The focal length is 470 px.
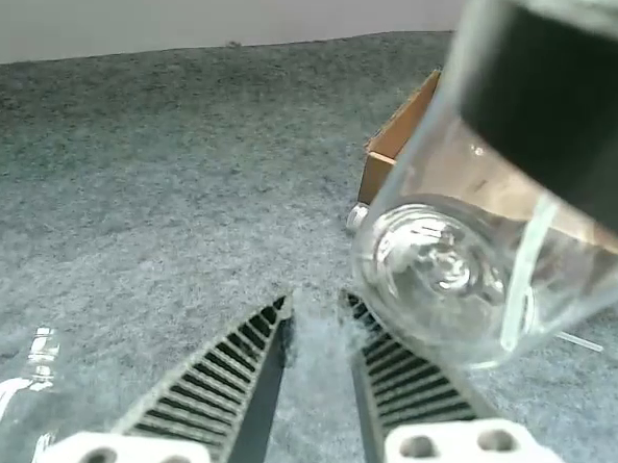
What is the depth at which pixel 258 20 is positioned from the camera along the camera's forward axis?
553 mm

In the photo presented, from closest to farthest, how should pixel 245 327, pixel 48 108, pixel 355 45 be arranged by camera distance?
pixel 245 327 < pixel 48 108 < pixel 355 45

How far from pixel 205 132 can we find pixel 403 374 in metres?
0.381

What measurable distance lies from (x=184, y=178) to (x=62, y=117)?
0.144 metres

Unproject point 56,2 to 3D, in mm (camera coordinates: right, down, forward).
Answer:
(-238, -217, 448)

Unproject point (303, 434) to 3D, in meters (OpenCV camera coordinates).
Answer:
(-0.003, 0.101, 0.235)

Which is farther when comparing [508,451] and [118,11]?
[118,11]

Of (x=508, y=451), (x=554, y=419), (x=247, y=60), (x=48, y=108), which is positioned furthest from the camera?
(x=247, y=60)

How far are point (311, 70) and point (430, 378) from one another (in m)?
0.538

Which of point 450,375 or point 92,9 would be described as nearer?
point 450,375

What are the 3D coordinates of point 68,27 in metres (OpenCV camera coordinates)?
(-0.240, -0.203, 0.473)

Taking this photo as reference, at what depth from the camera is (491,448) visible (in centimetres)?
7.9

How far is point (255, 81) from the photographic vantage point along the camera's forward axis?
0.535 m

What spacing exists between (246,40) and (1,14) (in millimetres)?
246

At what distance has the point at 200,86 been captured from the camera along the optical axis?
506mm

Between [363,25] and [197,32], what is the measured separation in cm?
21.6

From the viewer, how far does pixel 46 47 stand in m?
0.481

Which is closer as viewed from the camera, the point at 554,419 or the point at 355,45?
the point at 554,419

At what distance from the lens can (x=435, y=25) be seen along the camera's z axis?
0.667 meters

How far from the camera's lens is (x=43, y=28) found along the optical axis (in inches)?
18.26

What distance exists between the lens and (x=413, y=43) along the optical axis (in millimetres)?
717

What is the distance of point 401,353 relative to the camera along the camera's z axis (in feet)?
0.346

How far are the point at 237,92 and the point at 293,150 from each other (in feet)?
0.394
